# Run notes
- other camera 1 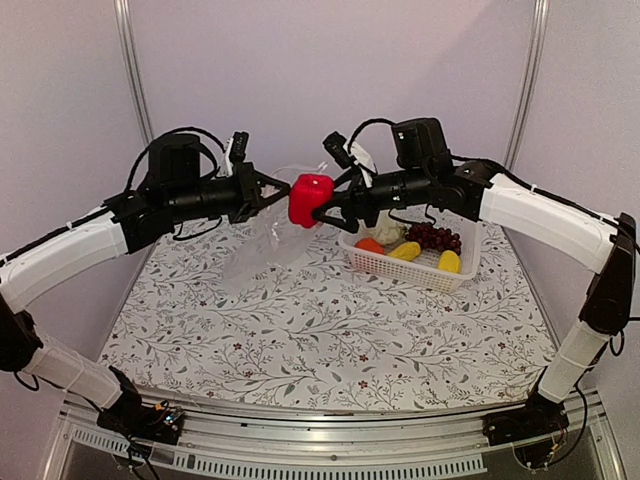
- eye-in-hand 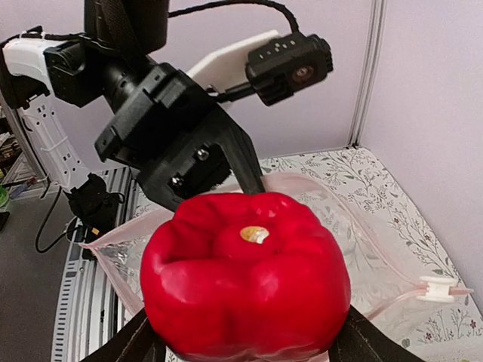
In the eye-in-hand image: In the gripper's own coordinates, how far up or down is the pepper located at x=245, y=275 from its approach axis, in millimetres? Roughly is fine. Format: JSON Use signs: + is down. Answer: {"down_mm": -34}
